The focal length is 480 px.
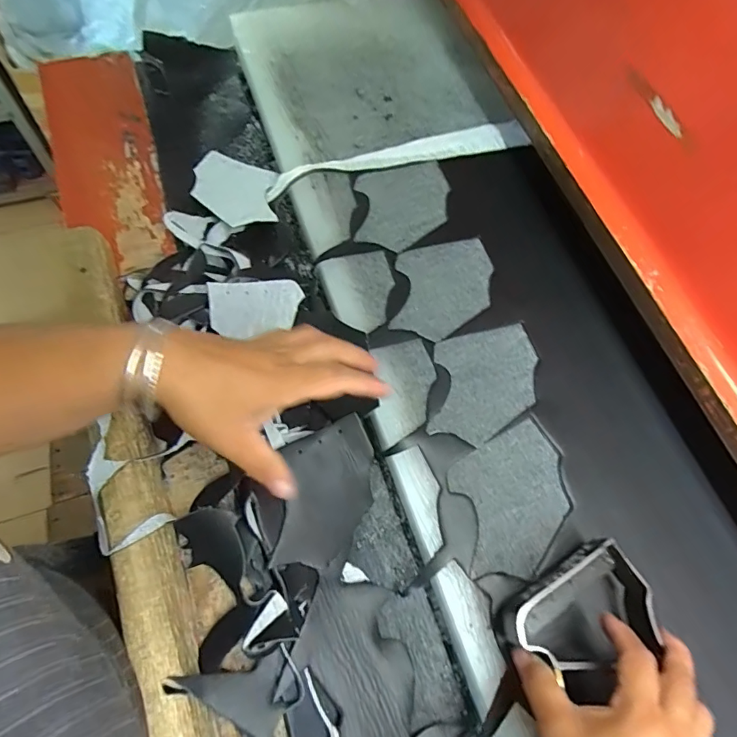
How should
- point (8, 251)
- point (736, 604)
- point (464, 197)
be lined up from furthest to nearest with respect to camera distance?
point (8, 251), point (464, 197), point (736, 604)

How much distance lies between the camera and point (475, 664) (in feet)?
1.217

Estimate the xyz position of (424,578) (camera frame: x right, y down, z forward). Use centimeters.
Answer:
(4.6, 17.3, 39.7)

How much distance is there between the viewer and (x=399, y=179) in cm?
55.7

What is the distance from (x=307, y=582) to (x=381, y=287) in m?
0.284

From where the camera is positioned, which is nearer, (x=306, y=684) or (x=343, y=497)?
(x=306, y=684)

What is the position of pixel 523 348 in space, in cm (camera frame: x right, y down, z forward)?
(15.4, -2.0, 47.9)

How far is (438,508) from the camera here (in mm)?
414

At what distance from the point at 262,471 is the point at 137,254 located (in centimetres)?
31.1

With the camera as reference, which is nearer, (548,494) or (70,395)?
(70,395)

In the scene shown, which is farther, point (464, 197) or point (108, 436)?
point (464, 197)

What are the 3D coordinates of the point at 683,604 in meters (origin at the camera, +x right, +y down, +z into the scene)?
(0.279, 0.209, 0.427)

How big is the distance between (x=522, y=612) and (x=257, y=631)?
195 millimetres

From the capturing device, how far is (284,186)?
1.788 ft

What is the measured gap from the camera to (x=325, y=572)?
40.7cm

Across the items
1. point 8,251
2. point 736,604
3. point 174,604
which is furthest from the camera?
point 8,251

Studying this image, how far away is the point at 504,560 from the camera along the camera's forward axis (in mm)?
401

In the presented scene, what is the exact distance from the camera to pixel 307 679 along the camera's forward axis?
37.4cm

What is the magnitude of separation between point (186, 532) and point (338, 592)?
135 millimetres

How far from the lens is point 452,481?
0.424 meters

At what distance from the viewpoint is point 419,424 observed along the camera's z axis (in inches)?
17.35

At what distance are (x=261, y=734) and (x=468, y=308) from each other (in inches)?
15.73

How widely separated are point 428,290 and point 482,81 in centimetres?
29.1
